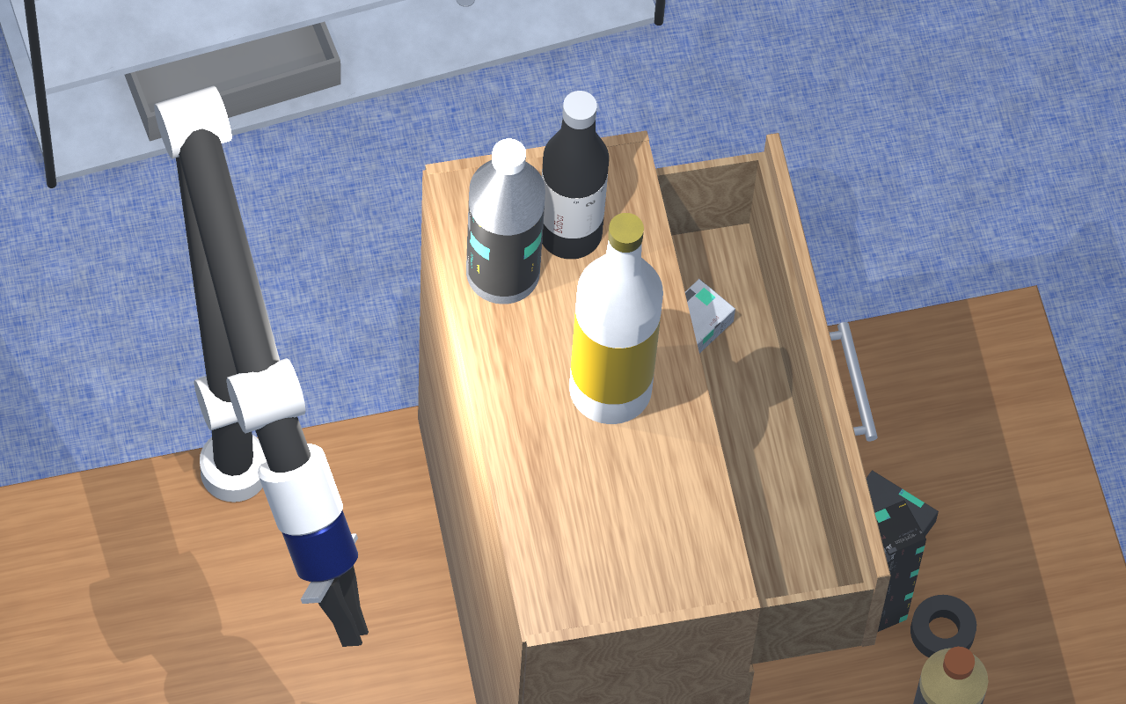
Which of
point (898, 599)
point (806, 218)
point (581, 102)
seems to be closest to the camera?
point (581, 102)

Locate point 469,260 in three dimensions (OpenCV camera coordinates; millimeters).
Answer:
(-86, -84, 4308)

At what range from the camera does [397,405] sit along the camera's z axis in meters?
5.724

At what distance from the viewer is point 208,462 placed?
4.788 m

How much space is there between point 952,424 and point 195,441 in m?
1.178

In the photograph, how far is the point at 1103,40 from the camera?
19.690ft

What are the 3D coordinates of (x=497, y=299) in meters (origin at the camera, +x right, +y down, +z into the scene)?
(-0.060, -0.048, 4.329)

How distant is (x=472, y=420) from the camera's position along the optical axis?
14.117 feet

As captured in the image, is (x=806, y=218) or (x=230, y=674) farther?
(x=806, y=218)

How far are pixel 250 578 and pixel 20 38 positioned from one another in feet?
4.494

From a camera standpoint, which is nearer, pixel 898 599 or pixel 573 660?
pixel 573 660

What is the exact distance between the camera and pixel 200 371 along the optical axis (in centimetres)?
573.6

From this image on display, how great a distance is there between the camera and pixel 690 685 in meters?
4.331

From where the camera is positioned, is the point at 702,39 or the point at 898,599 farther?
the point at 702,39

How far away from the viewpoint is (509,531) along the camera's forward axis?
4.229 metres

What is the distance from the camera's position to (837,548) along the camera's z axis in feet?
14.355

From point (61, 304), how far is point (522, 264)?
160.4 cm

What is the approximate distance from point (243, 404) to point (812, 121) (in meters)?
1.867

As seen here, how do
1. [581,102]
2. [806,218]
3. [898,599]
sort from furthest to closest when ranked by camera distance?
[806,218] > [898,599] > [581,102]

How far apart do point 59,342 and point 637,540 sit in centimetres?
167.5

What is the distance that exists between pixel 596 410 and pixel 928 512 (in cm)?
64.7

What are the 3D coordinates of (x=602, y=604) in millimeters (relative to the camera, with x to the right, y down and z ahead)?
(35, 226, 4199)

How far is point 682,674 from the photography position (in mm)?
4303
